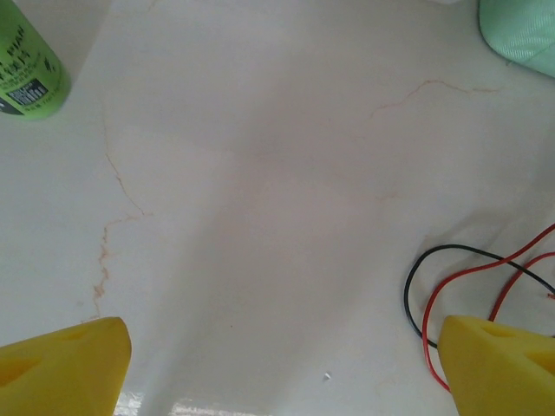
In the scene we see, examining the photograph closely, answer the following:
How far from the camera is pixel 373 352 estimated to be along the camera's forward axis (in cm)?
24.9

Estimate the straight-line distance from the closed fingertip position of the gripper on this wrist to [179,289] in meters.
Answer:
0.150

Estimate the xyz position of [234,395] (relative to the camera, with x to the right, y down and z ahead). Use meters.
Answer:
(-0.029, 0.126, 0.226)

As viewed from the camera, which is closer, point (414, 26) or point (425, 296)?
point (425, 296)

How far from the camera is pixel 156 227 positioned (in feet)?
0.745

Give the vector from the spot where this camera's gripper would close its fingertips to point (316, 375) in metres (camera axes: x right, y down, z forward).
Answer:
(0.026, 0.084, 0.145)

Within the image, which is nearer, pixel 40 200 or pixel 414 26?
pixel 40 200

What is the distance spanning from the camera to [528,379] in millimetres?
62

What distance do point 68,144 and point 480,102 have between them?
0.323 metres

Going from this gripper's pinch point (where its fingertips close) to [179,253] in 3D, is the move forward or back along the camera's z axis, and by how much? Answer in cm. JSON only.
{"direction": "forward", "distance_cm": 13.5}

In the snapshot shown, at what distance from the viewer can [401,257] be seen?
26.1cm

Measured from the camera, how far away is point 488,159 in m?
0.287

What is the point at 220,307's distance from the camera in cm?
23.0

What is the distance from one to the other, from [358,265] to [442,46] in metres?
0.201

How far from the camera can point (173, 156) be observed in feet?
0.768

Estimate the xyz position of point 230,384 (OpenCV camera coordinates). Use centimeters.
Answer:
(-3.2, 11.8, 22.6)

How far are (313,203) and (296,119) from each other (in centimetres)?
6.4

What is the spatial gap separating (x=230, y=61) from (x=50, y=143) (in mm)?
133

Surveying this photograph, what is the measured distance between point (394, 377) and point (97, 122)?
27.6 cm

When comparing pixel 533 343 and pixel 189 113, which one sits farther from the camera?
pixel 189 113

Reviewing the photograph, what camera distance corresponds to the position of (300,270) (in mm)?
244

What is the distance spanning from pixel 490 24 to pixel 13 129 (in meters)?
0.370

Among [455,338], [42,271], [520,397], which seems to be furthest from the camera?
[42,271]

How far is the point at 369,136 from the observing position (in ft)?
0.873

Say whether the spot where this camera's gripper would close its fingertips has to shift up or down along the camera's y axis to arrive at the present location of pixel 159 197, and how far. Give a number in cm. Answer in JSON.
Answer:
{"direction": "up", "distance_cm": 4.2}

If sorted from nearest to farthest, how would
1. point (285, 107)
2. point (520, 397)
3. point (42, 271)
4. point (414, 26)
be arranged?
point (520, 397) → point (42, 271) → point (285, 107) → point (414, 26)

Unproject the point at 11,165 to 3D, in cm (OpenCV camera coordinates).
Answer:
(-16.8, -2.6, 21.3)
